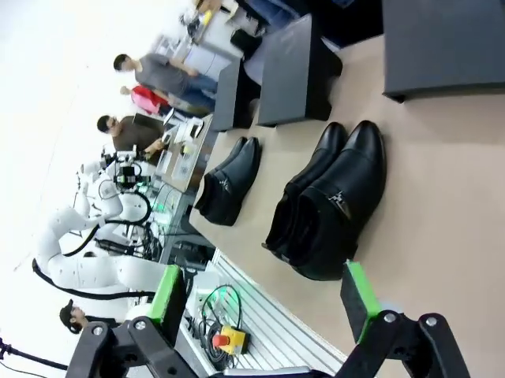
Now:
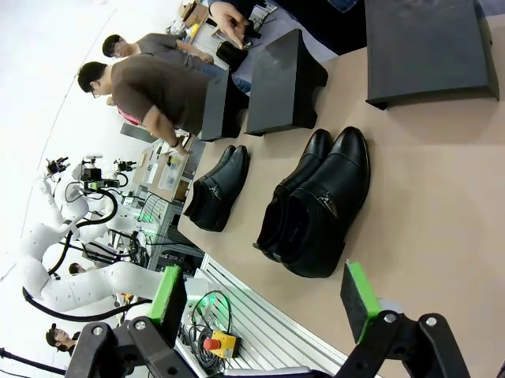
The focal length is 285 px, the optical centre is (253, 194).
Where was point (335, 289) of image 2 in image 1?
hidden
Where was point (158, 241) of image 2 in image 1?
[171, 231]
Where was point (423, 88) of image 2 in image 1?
[444, 81]
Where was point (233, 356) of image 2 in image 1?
[242, 352]
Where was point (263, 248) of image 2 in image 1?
[272, 248]
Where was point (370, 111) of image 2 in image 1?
[387, 104]
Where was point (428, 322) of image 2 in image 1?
on the gripper
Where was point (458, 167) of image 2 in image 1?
[479, 169]
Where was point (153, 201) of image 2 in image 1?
[167, 191]
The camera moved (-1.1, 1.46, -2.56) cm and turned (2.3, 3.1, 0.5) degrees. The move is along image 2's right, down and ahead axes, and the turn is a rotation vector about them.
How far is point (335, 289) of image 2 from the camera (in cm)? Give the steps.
In image 1: hidden, so can't triangulate
Depth ≈ 43.8 cm
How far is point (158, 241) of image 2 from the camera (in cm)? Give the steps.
In image 1: (171, 231)
Lens distortion: small
With the camera's turn undone = (171, 231) rotated by (-2.3, -3.1, -0.5) degrees = (154, 244)
Disparity in x = 154 − 158 = -4 px, too small to triangulate
Depth ≈ 210.2 cm
